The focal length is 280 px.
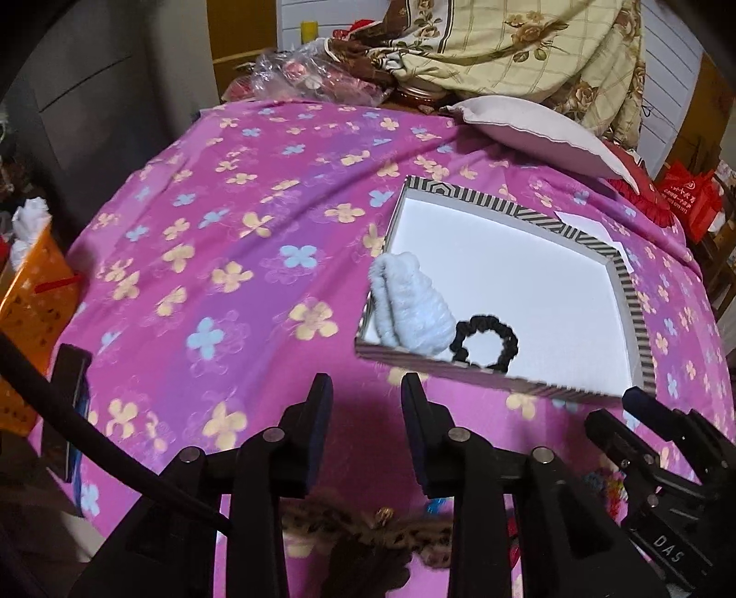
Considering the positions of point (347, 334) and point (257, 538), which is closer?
point (257, 538)

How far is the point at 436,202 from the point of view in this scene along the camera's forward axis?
13.22 inches

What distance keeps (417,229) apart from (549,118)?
40.4 cm

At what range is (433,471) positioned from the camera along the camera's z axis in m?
0.068

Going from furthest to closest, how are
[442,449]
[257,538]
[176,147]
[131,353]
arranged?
[176,147], [131,353], [442,449], [257,538]

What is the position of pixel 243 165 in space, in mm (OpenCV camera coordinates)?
(-205, -236, 389)

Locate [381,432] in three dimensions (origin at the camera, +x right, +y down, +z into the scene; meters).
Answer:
(0.010, 0.093, 0.199)

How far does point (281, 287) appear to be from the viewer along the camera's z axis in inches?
10.41

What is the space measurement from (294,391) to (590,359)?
300mm

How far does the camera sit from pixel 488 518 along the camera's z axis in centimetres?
4.5

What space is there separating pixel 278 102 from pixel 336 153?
13.83 inches

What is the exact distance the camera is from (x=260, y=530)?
43mm

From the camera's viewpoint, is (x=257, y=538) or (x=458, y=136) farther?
(x=458, y=136)

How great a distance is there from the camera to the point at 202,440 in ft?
0.591

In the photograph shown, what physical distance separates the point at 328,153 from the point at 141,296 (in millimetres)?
350

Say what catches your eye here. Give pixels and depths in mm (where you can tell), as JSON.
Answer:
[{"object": "pale pink cushion", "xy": [538, 134], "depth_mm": 354}, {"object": "fluffy white scrunchie", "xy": [410, 308], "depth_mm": 204}, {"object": "black scrunchie", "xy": [485, 341], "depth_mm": 241}, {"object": "orange basket", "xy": [28, 318]}]

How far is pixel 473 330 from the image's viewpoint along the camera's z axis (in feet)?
0.774

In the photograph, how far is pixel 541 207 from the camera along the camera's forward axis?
0.376m
